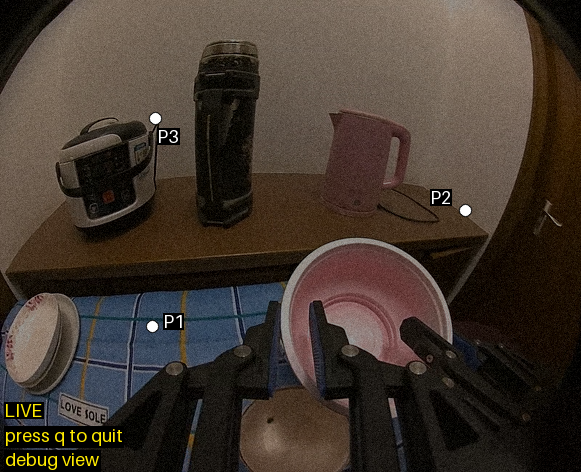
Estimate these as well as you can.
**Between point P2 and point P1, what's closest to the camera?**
point P1

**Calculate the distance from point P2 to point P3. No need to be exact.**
roughly 1.09 m

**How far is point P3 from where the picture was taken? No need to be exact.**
roughly 0.47 m

